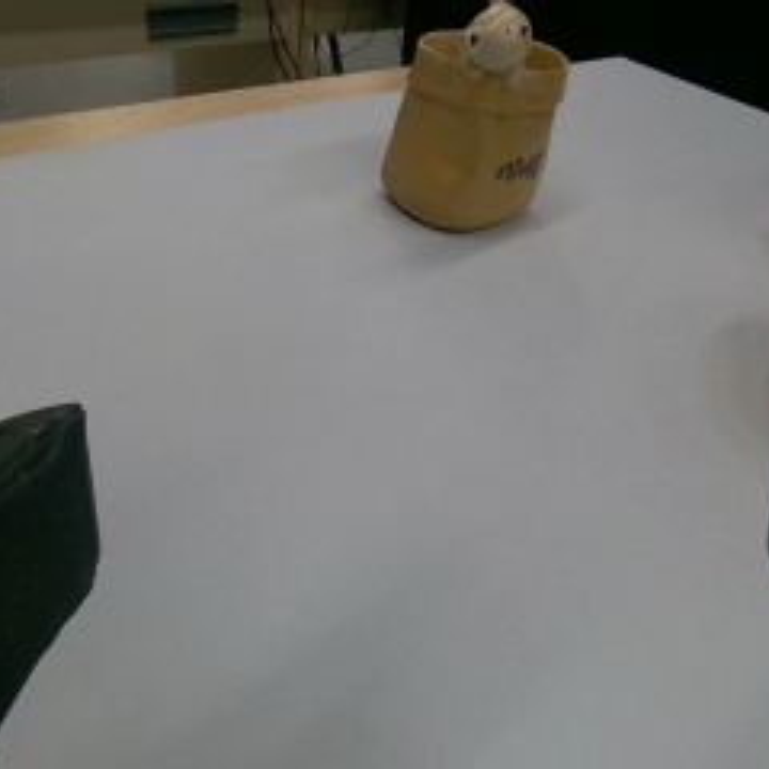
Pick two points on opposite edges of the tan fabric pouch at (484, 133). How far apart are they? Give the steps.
True size ≈ 7.5 cm
Edges: (398, 109), (546, 151)
Size in pixels = sqrt((546 - 398)^2 + (151 - 109)^2) = 154 px
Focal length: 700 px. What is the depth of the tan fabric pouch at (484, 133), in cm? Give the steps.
Depth = focal length * true size / size in pixels = 700 * 7.5 / 154 = 34.1 cm
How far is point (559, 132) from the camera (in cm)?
48.1
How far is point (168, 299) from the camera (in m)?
0.279
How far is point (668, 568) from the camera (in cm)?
20.6
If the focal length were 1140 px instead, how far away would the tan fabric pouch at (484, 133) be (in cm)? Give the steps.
Depth = focal length * true size / size in pixels = 1140 * 7.5 / 154 = 55.5 cm
